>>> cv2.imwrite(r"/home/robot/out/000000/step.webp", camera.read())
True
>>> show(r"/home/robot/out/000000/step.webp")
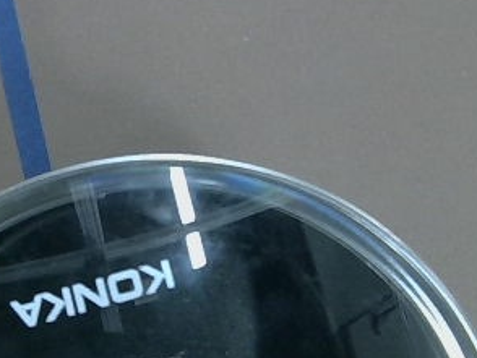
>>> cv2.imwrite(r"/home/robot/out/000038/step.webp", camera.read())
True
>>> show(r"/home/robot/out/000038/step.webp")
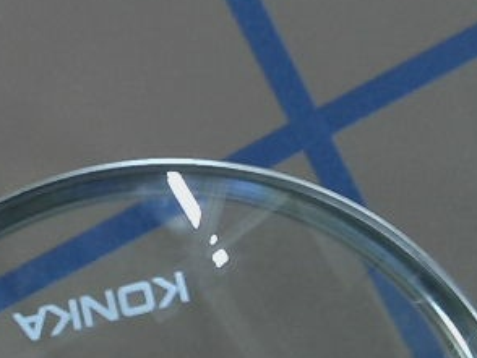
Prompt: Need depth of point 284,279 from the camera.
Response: Roughly 0.227 m.

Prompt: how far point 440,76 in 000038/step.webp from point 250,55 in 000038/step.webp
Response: About 0.062 m, straight-line.

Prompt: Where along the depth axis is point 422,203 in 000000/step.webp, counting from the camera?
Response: It's about 0.284 m away.

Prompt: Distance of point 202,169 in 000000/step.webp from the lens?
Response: Point 202,169 in 000000/step.webp sits about 0.205 m away.

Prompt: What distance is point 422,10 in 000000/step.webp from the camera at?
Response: Roughly 0.283 m.

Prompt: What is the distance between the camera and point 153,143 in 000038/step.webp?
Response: 0.238 m or so.

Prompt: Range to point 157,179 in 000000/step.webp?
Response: I'd estimate 0.204 m.

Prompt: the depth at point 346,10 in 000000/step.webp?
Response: 0.277 m or so.

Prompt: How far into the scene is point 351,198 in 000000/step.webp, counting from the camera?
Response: Around 0.279 m.

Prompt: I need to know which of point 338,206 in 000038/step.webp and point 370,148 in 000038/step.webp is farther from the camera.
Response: Point 370,148 in 000038/step.webp, it's more distant.

